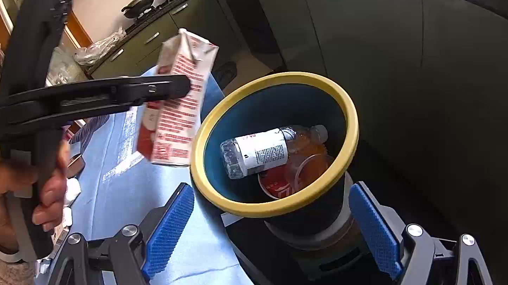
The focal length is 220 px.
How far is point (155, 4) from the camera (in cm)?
164.9
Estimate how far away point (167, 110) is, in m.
0.157
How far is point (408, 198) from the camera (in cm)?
65.4
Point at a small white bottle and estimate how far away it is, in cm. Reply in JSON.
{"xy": [251, 153], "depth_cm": 30.7}
